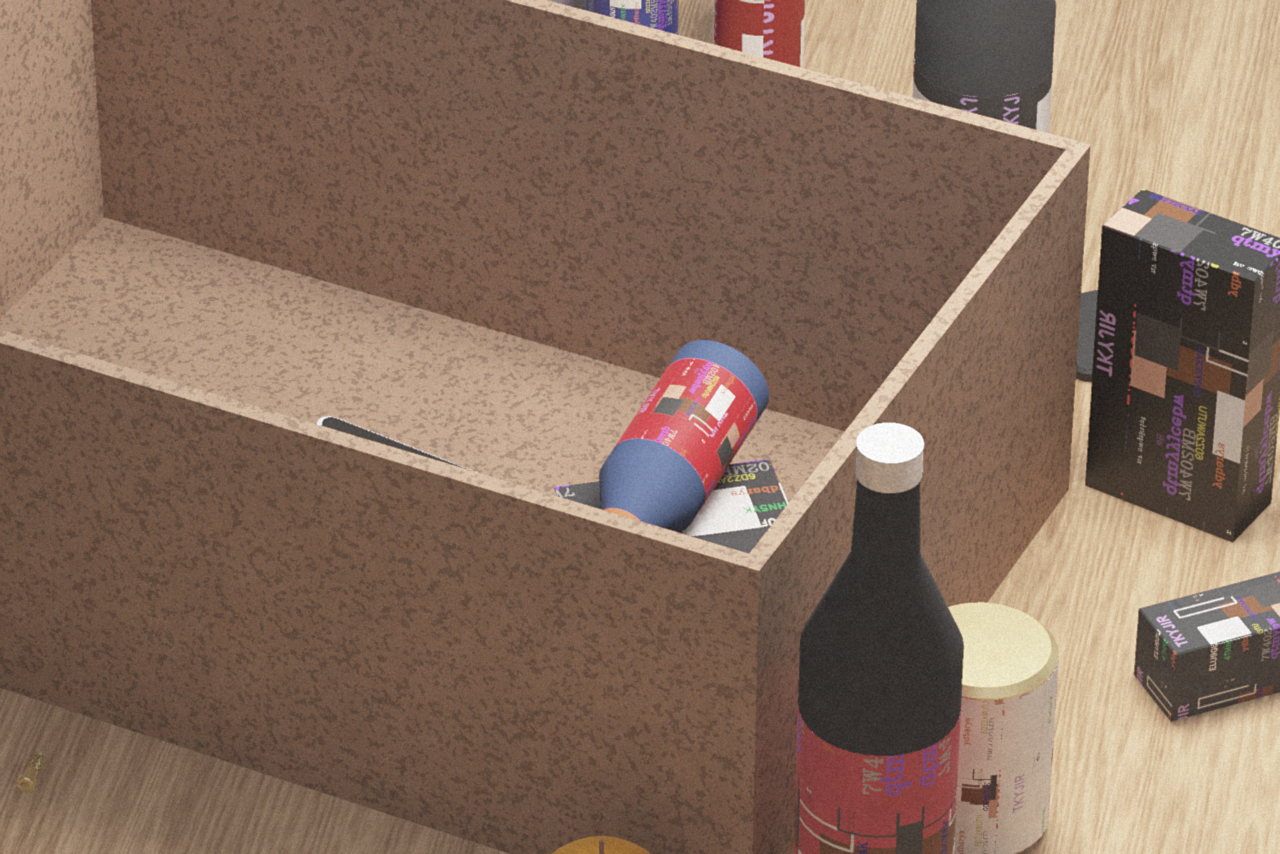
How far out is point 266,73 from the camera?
3.11 metres

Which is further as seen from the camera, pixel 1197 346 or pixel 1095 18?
pixel 1095 18

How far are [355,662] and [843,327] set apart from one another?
0.40 m

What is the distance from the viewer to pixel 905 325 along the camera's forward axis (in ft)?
9.84

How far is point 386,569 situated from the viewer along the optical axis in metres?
2.71

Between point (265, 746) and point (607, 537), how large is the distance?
0.891 ft

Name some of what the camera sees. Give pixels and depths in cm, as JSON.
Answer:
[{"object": "bolt", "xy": [31, 773], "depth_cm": 281.3}]

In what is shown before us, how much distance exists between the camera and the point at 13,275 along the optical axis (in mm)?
3140

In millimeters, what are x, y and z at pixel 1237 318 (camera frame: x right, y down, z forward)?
(307, -56, 2904)

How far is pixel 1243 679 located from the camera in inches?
112.84

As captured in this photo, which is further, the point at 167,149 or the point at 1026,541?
the point at 167,149

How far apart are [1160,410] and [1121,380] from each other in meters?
0.03

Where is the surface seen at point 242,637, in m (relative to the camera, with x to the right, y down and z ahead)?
(-0.195, 0.103, 2.780)

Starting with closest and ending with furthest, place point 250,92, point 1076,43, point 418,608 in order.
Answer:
point 418,608, point 250,92, point 1076,43

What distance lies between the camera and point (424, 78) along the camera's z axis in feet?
10.03

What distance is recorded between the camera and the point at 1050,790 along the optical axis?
2784 millimetres

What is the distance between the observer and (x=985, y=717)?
2.71 m

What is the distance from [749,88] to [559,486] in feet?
0.76
